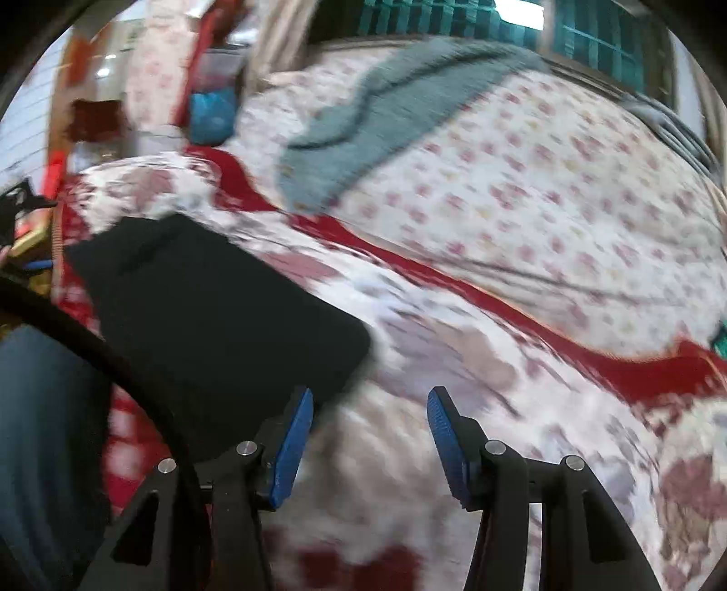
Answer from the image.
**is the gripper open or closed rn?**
Open

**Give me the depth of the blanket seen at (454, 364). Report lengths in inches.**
7.9 inches

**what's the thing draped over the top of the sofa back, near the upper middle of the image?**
It's a grey-green blanket or throw.

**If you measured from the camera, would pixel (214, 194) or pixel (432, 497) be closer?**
Pixel (432, 497)

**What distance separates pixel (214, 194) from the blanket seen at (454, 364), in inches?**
24.8 inches

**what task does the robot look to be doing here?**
It looks like it's handling or tidying the dark cloth on the floral sofa.

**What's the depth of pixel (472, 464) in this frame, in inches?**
2.8 inches

